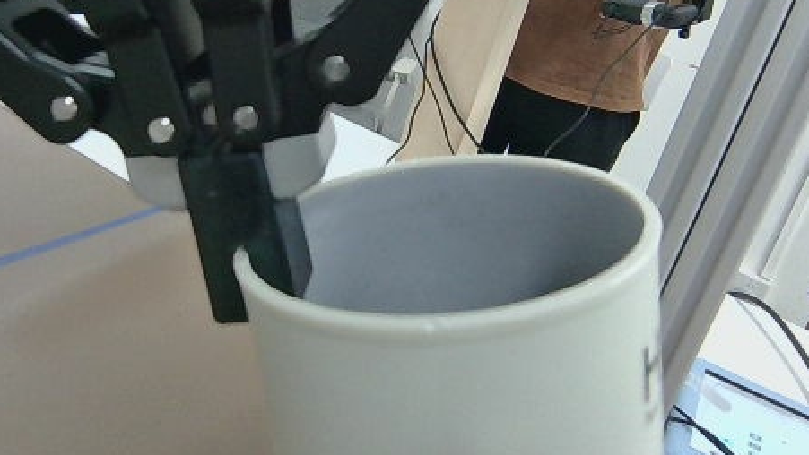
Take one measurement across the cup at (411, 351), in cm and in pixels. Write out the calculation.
True size ≈ 6.7 cm
Opposite edges: (257, 351), (657, 351)
Size in pixels = 657 - 257 = 400 px
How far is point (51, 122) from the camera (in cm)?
15.6
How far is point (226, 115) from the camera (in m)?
0.148
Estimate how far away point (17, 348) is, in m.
0.521
